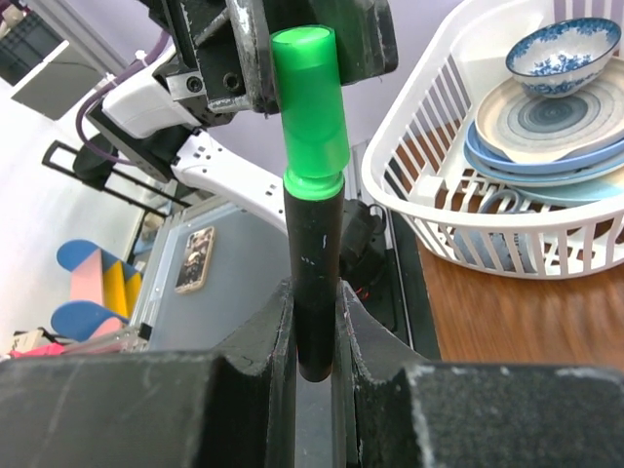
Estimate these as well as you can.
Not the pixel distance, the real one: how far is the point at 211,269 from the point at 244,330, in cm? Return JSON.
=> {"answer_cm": 70.8}
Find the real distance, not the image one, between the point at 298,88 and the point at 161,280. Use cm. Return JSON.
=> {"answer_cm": 84.9}
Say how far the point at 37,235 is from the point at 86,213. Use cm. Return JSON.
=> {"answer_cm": 37.1}
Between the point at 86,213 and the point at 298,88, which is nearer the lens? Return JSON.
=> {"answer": "point at 298,88"}
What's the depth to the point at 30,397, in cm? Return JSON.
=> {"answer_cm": 3.2}
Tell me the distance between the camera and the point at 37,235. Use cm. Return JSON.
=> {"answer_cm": 219.5}
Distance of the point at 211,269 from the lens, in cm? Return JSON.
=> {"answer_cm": 77.1}
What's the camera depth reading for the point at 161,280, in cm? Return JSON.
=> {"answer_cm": 84.3}
